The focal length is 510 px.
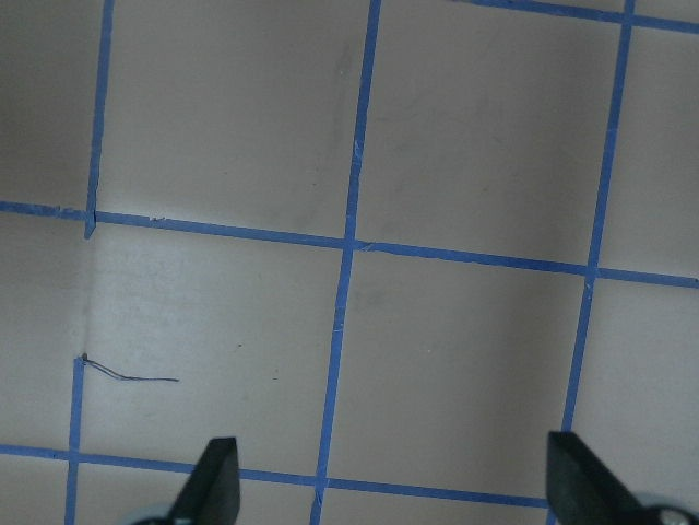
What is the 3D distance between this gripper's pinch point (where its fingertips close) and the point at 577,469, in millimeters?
57

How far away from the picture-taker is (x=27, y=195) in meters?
0.478

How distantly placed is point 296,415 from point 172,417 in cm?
12.3

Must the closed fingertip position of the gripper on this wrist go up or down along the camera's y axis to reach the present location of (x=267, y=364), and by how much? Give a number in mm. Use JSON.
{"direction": "down", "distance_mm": 42}

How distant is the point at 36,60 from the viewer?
466 mm

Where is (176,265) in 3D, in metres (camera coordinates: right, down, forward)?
(-0.168, 0.003, 0.487)

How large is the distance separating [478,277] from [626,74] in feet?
0.771

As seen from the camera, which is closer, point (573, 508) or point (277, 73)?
point (573, 508)

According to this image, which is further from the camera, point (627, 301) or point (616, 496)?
point (627, 301)

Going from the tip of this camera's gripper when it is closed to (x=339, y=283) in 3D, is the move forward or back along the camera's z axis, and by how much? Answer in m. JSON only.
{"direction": "forward", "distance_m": 0.332}

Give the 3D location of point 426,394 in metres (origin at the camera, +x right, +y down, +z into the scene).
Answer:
(0.074, 0.131, 0.504)

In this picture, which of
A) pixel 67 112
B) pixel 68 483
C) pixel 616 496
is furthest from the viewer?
pixel 68 483

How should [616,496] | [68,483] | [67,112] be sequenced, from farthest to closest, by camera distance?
[68,483] → [67,112] → [616,496]

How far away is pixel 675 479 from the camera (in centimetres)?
51.8

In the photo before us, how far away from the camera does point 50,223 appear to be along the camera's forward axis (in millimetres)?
481

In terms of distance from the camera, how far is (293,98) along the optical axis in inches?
18.68

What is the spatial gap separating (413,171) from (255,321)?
0.210 m

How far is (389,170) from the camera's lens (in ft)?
1.583

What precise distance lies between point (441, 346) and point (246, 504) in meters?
0.253

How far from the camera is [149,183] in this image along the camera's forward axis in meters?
0.479

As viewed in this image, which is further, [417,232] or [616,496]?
[417,232]

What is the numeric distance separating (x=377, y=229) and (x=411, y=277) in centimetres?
5.7

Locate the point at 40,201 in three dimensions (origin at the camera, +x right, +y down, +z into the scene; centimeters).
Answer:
(-29.4, -5.7, 47.9)

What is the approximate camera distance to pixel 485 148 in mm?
482

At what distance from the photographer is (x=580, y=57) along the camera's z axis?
47.6cm

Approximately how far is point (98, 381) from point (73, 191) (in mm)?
184

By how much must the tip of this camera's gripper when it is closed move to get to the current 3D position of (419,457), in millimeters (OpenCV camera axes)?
(57, 138, 350)
